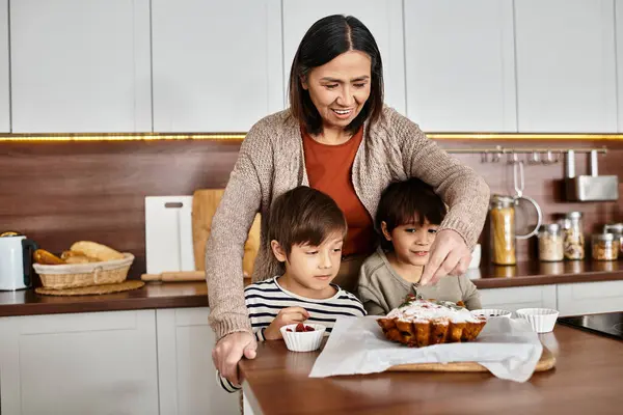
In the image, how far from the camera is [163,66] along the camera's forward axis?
7.33ft

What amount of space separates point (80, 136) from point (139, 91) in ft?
0.89

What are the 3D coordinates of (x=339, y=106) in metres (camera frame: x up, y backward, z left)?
(0.21, -1.34, -0.06)

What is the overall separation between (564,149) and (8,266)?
230 cm

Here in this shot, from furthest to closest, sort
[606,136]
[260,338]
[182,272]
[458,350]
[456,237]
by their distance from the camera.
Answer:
[606,136], [182,272], [260,338], [456,237], [458,350]

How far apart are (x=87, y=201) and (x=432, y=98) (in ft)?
4.51

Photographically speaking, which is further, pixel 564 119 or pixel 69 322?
pixel 564 119

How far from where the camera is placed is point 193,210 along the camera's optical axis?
7.80ft

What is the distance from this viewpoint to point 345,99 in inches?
51.8

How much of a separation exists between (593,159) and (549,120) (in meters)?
0.41

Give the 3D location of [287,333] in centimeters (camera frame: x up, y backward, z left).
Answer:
(-20, -102, 4)

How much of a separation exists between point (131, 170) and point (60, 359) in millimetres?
814

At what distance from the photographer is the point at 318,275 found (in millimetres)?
1436

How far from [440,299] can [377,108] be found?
1.68 ft

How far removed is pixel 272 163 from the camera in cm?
147

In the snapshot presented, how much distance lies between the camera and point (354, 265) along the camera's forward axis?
162 cm

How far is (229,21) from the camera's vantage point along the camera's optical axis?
7.47 feet

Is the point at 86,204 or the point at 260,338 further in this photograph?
the point at 86,204

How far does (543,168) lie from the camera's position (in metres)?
2.86

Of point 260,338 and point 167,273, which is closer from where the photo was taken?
point 260,338

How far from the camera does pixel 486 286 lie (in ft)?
7.20

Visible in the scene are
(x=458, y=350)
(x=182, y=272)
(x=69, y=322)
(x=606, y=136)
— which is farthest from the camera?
(x=606, y=136)

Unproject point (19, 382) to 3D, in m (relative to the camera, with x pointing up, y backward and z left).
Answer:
(-0.52, -1.88, 0.86)
